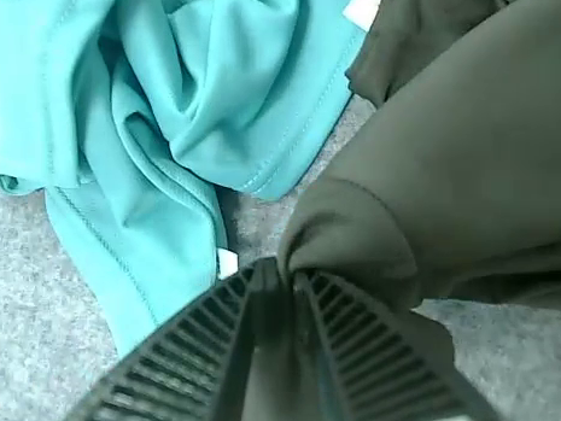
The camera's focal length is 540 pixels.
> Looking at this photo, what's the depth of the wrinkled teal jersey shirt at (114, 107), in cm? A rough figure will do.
~21 centimetres
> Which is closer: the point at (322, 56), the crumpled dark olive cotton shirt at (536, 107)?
the crumpled dark olive cotton shirt at (536, 107)
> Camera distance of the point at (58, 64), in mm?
~186 millimetres
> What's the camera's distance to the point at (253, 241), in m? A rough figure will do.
~0.23 metres
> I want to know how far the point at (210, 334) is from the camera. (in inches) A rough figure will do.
~4 inches
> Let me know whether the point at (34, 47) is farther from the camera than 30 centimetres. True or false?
false
